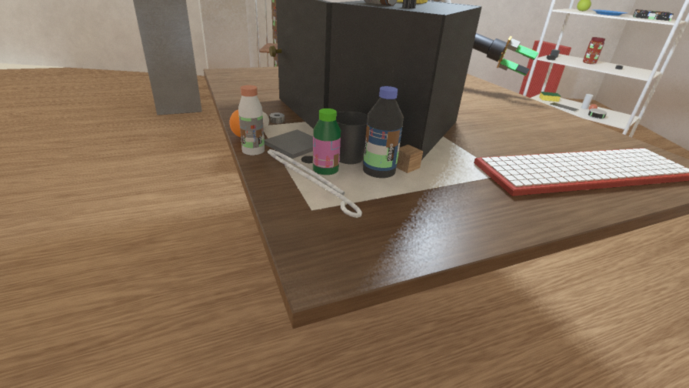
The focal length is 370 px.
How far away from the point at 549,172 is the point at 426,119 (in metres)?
0.256

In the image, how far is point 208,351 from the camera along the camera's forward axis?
127.8 cm

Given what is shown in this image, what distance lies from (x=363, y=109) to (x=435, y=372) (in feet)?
3.159

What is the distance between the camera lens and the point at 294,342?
4.361 feet

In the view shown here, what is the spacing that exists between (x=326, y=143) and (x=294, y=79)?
337mm

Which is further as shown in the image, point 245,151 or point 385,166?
point 245,151

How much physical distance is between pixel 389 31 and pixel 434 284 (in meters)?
0.442

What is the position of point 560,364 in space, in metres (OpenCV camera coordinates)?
(0.763, 0.601, 1.314)

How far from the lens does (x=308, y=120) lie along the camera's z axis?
0.879 metres

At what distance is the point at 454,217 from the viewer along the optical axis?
59.0cm

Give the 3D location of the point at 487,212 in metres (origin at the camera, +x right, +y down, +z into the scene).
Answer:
(0.232, 0.031, 0.607)

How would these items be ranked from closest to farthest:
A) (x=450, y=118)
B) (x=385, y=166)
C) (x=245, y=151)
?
(x=385, y=166), (x=245, y=151), (x=450, y=118)

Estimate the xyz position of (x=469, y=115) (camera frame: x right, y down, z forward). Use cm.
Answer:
(34.5, -21.7, 102.8)

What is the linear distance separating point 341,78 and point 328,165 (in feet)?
0.638

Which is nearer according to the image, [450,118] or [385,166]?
[385,166]

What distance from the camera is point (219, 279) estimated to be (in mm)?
1566

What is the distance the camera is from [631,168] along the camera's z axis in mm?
747

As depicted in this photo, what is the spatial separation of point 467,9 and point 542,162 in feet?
1.103

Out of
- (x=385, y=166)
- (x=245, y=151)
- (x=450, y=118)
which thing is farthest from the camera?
(x=450, y=118)

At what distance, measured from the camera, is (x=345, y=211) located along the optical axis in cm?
57.6

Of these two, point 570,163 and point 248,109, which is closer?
point 248,109

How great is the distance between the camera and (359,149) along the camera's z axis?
2.334ft

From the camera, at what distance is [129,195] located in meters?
2.068
